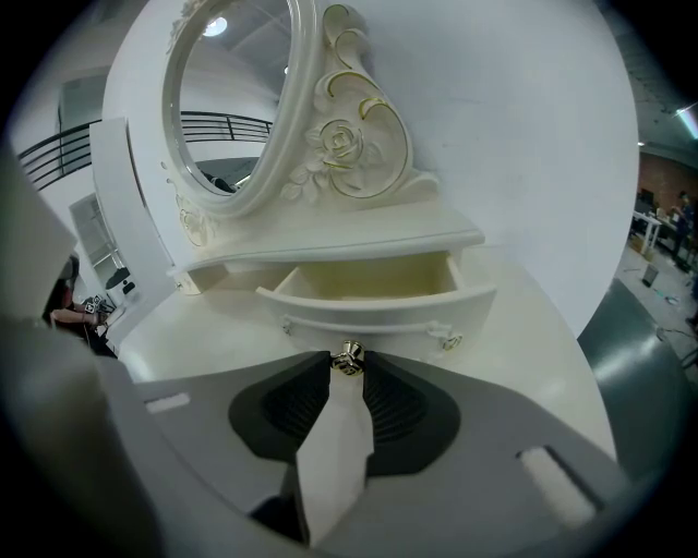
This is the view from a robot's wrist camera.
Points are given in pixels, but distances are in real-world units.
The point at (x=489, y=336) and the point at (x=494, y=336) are 0.6 centimeters apart.
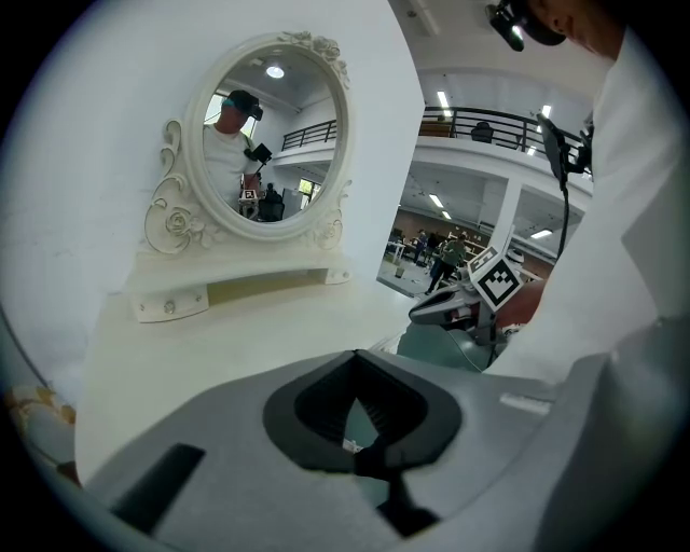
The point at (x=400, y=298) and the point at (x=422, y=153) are 328.7 centimeters apart.
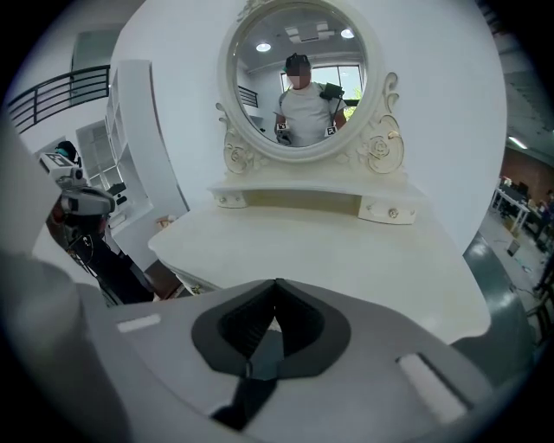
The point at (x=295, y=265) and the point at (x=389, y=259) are 20.1 centimeters apart.
